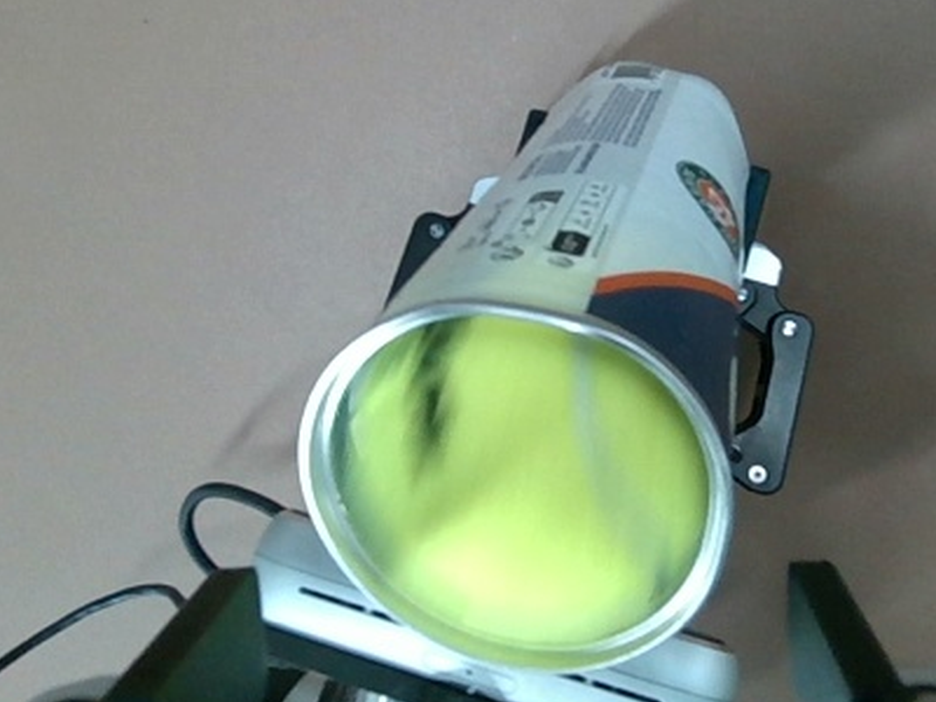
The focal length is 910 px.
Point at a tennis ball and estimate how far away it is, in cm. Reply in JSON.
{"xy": [520, 480], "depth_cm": 17.1}
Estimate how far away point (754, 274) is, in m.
0.306
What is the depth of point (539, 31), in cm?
33.4
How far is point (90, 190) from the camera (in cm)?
41.8
